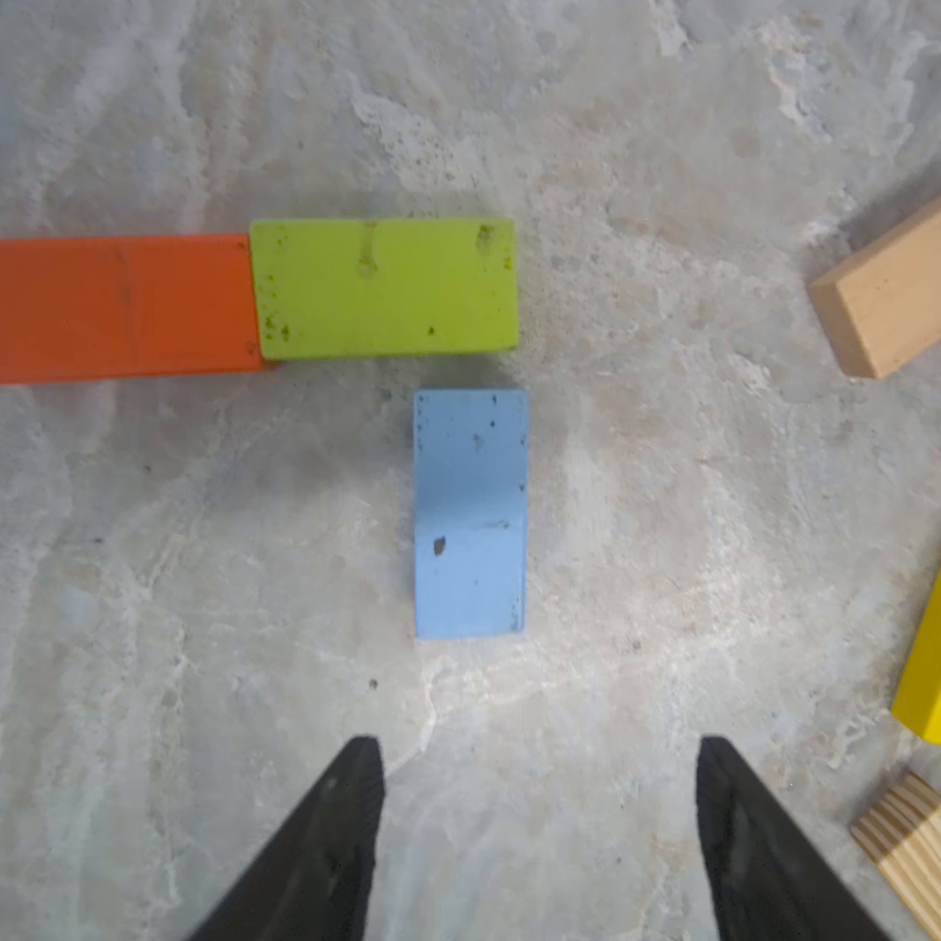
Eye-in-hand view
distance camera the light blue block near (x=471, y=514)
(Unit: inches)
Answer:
~5.9in.
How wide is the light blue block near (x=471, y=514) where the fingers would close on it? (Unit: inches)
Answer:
~1.1in.
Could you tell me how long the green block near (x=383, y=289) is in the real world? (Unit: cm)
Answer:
~6.1cm.
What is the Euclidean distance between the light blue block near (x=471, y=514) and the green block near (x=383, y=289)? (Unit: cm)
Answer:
~5.6cm.
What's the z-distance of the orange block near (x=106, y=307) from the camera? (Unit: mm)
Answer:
~133mm.
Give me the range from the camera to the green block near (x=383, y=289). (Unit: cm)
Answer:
~14.0cm.
